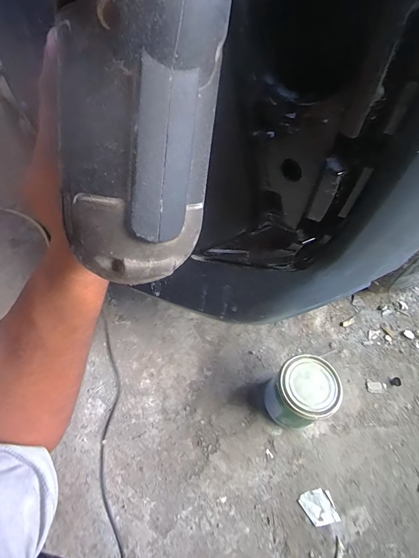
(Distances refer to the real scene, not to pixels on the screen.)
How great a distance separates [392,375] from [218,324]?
15.47 inches

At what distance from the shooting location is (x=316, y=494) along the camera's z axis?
58.1cm

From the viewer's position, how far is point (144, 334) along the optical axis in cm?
70.2

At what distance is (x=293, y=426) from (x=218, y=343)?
0.713 ft

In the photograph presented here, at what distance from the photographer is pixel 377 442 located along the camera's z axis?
630 mm

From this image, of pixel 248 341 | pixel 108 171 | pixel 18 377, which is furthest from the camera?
pixel 248 341

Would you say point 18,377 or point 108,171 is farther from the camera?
point 18,377

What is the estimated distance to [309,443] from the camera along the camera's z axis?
1.994 feet

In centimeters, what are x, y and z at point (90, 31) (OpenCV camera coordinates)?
(-3.8, -7.9, 10.2)

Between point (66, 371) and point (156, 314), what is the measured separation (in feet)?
1.47

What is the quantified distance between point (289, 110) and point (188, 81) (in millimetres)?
154

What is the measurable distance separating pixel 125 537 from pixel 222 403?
0.872 feet

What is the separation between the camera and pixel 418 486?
2.007 ft

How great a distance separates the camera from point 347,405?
2.149 ft

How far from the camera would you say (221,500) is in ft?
1.85

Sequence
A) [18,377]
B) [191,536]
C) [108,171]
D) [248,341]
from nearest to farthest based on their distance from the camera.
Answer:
[108,171] → [18,377] → [191,536] → [248,341]

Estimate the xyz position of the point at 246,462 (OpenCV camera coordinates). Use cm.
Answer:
(6.7, 33.5, 58.3)

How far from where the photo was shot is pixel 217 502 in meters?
0.56

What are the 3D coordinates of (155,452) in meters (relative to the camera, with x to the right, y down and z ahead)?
(-0.101, 0.325, 0.595)

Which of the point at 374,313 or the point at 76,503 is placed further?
the point at 374,313

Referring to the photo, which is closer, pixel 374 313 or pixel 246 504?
pixel 246 504

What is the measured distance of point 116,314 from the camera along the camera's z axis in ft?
2.36

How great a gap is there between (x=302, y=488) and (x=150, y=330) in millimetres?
421
